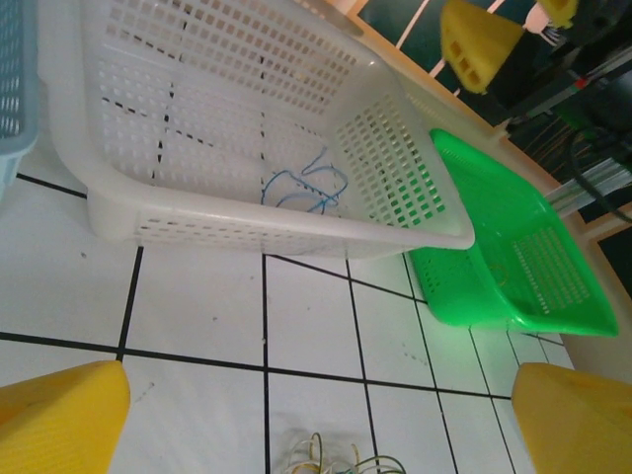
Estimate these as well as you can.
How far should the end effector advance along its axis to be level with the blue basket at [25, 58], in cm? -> ~13.7cm
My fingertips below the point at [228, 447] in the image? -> no
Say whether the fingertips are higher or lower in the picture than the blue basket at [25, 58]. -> lower
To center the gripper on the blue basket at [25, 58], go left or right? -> left
